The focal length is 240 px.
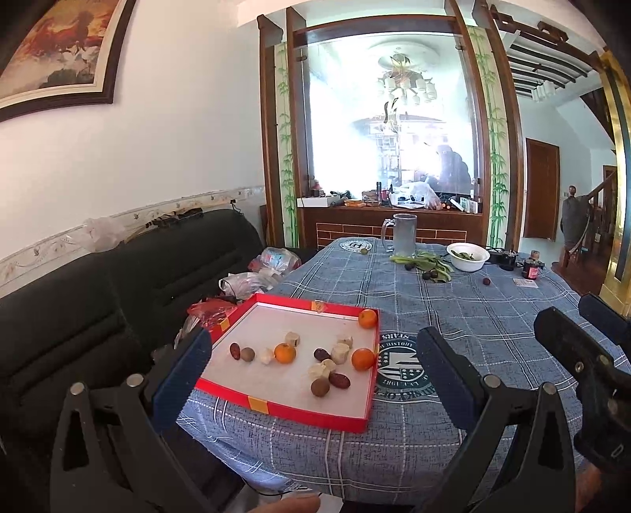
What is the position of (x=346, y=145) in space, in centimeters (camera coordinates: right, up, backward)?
(23.8, 79.9, -154.6)

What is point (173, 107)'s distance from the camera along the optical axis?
105.0 centimetres

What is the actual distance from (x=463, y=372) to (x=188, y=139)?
5.322ft

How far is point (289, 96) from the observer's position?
4.684 ft

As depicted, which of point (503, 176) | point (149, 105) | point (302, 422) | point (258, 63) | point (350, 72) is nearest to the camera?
point (302, 422)

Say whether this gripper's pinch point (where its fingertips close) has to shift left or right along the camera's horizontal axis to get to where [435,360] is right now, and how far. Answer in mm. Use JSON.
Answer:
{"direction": "right", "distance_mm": 51}

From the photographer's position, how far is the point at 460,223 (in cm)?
123.0

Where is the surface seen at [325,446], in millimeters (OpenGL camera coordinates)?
(14, -208, -212)

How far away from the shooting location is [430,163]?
1.341 metres

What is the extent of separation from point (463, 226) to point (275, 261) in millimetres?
1106

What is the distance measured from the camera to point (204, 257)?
1162 mm

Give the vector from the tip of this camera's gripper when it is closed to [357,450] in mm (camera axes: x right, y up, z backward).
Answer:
(50, -174, -72)

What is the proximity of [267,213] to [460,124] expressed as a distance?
1551 mm

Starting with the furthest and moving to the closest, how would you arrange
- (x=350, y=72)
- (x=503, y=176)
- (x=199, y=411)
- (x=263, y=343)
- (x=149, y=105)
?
(x=350, y=72), (x=503, y=176), (x=149, y=105), (x=263, y=343), (x=199, y=411)

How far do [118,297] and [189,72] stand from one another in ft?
4.563

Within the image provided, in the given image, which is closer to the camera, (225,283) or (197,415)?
(197,415)

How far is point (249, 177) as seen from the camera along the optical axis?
1.815 metres

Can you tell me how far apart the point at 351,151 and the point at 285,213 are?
0.691 metres

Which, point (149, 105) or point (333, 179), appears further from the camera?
point (333, 179)

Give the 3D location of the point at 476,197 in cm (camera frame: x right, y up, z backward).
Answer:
(103.0, 39.4, -123.3)

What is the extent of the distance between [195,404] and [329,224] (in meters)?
1.393

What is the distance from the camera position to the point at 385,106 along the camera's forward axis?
4.357ft

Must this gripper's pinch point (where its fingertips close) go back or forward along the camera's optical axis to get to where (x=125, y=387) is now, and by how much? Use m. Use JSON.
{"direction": "back", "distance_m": 0.078}

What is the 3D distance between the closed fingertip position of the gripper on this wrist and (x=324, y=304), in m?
0.344

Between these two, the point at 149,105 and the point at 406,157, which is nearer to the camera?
the point at 149,105

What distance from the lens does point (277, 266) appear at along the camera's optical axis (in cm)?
125.7

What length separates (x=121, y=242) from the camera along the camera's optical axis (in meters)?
0.835
